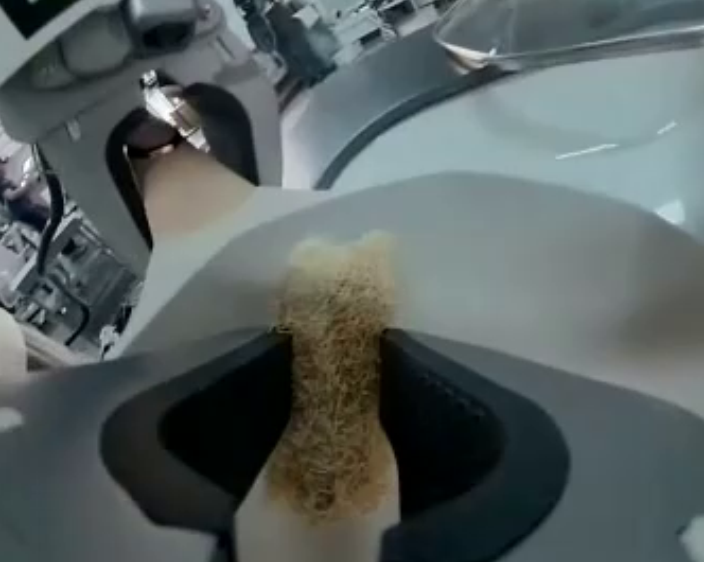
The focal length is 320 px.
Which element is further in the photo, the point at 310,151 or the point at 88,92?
the point at 310,151

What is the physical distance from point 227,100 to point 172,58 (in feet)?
0.11

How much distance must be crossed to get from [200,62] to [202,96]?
23mm

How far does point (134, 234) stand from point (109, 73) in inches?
2.91

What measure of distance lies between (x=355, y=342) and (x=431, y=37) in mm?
313

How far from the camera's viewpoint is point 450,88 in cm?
21.4

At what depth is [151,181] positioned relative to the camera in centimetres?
13.5

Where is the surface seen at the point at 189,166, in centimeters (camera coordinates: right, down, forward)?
(-8.2, -5.3, 14.1)

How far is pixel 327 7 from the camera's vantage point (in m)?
2.97

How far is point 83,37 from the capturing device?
0.232ft

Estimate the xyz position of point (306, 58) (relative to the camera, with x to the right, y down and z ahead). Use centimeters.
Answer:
(-50.8, -241.4, 289.4)

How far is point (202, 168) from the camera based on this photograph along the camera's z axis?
0.14 m

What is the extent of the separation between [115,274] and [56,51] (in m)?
3.19

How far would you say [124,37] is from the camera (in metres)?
0.08

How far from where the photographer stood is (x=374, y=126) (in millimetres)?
229

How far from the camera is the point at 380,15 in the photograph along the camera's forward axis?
2143mm

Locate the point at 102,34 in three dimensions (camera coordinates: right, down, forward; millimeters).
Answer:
(-95, -83, 75)

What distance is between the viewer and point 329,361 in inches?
4.50

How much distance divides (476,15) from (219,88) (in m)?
0.24
